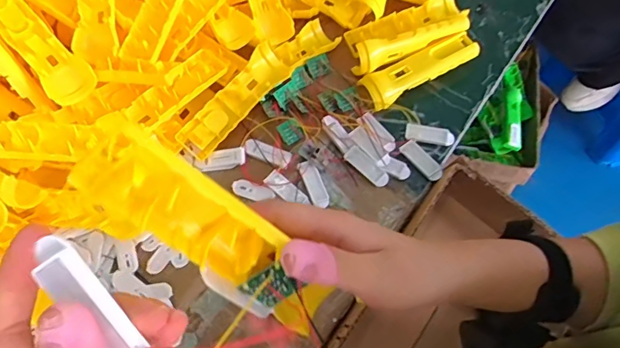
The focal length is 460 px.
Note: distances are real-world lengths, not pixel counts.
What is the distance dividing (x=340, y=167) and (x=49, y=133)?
31.5cm

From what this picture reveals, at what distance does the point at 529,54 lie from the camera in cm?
124.8

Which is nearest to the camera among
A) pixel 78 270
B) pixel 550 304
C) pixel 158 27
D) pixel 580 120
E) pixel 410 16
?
pixel 78 270

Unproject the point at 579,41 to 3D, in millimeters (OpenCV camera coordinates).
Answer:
(766, -378, 1307)

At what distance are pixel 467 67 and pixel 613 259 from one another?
1.151 feet

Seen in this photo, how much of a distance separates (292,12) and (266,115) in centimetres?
17.8

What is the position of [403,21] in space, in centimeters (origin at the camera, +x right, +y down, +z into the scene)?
(12.8, -20.9, 62.9)

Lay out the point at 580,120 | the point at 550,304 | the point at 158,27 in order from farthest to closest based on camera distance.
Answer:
the point at 580,120
the point at 158,27
the point at 550,304

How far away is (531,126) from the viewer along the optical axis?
3.656 feet

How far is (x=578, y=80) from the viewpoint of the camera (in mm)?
1380

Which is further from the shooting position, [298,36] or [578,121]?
[578,121]

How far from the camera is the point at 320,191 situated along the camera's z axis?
1.748 ft

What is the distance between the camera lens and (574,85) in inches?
54.89

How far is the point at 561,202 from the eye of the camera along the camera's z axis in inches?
63.71

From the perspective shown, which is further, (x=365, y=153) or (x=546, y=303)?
(x=365, y=153)

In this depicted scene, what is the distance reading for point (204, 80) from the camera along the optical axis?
21.05 inches

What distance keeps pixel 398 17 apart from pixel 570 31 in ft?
2.988

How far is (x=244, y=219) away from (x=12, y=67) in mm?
413

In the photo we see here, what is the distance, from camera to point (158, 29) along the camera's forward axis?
1.664 ft

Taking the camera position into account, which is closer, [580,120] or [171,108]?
[171,108]

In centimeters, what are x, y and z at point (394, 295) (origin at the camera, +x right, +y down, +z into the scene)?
(4.4, 6.4, 24.1)

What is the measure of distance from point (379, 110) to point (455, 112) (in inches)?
3.95

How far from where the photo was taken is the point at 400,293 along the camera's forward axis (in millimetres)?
242
